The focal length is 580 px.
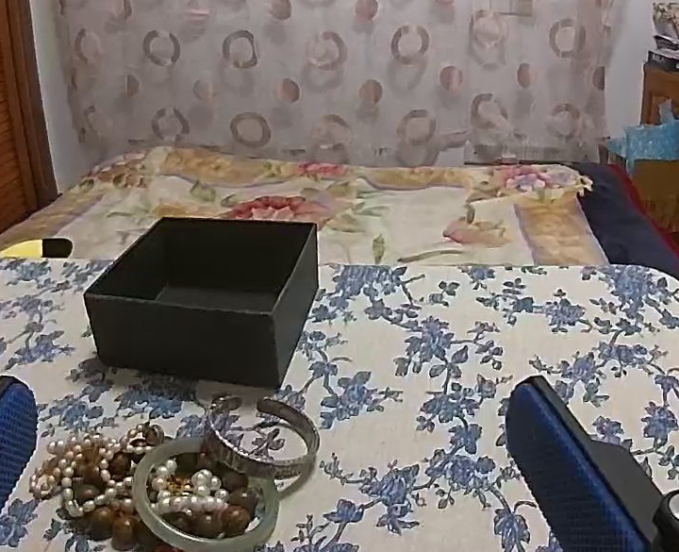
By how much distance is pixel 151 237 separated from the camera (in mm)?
433

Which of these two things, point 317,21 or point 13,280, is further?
point 317,21

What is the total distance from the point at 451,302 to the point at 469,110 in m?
1.87

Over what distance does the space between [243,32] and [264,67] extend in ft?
0.52

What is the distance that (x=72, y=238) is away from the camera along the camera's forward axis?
1103 millimetres

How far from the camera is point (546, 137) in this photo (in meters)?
2.15

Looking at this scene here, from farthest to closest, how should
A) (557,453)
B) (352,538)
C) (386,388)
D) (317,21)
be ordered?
(317,21)
(386,388)
(352,538)
(557,453)

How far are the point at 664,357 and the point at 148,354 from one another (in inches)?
13.78

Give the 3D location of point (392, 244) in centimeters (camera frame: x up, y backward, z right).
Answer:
(6.2, -117.2, 10.8)

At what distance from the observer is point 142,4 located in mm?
2004

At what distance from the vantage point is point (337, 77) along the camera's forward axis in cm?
211.9

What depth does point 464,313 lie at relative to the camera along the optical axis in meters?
0.42

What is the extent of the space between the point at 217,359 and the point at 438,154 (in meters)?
2.01

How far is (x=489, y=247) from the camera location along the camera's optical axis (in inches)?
45.08

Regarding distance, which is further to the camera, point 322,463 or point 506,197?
point 506,197

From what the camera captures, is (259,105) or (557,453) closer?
(557,453)

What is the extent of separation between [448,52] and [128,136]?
1.34 meters

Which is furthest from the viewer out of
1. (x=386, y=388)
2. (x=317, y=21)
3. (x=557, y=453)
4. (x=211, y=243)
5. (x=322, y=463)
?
(x=317, y=21)

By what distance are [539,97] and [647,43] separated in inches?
21.31

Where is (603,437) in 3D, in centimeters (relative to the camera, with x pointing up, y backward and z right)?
(-9.5, -30.3, 15.3)

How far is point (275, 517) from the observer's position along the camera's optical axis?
0.26m

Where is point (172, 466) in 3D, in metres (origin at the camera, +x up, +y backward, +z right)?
(-0.097, -0.273, -0.081)

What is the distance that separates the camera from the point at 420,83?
6.924 feet
